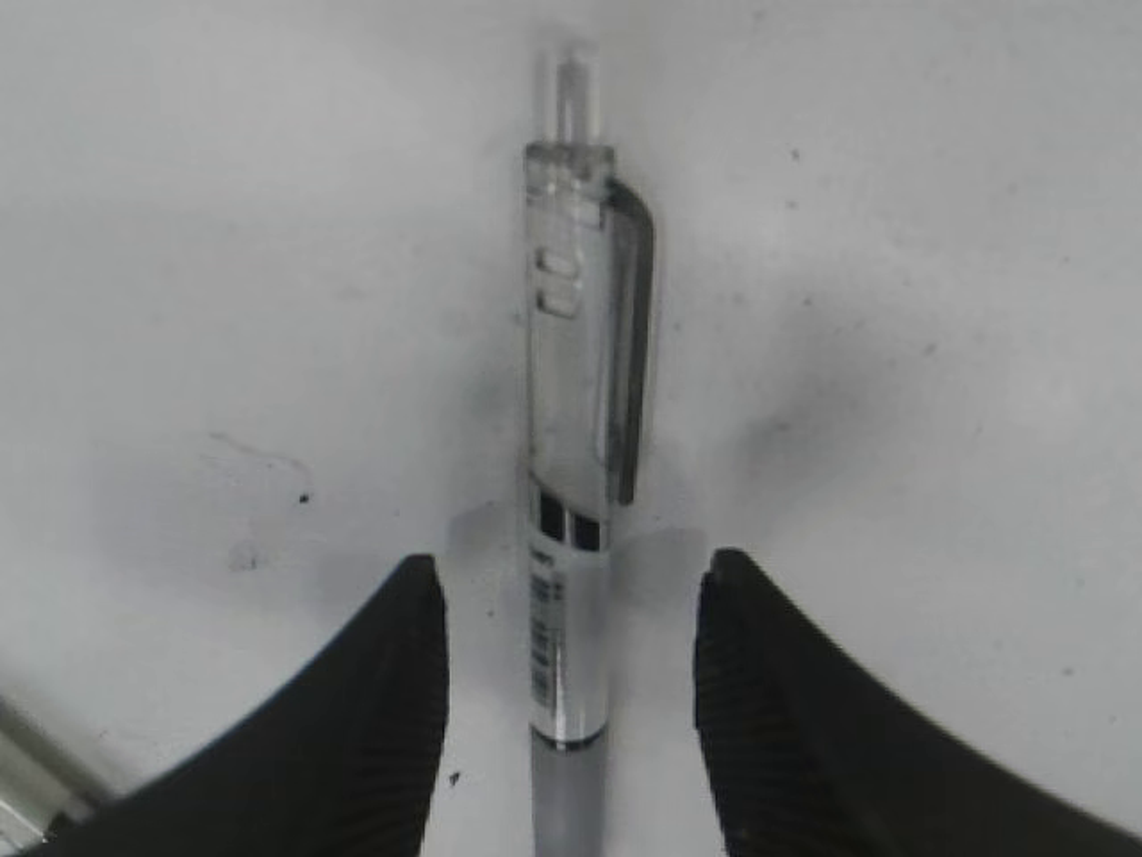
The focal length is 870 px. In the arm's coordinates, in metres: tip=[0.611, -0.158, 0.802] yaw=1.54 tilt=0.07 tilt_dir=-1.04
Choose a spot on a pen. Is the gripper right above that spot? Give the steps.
Pen: pixel (575, 447)
Where the gripper would land: (566, 577)
Gap right in the image ≈ 0.000 m
Gap up in the image ≈ 0.020 m
Image right, in the arm's axes = (cos(yaw), sin(yaw)) = (cos(1.54), sin(1.54)) = (0.031, 1.000)
Image up, in the arm's axes = (-sin(yaw), cos(yaw)) = (-1.000, 0.031)
Move = gap right * image right + gap up * image up = 0.000 * (0.031, 1.000) + 0.020 * (-1.000, 0.031) = (-0.020, 0.001) m
Target = tip + move = (0.611, -0.158) + (-0.020, 0.001) = (0.591, -0.157) m
Distance to move = sqrt((-0.020)^2 + 0.001^2) = 0.02002 m
Lined up (within 0.02 m)? 0.02002 >= 0.02, so no
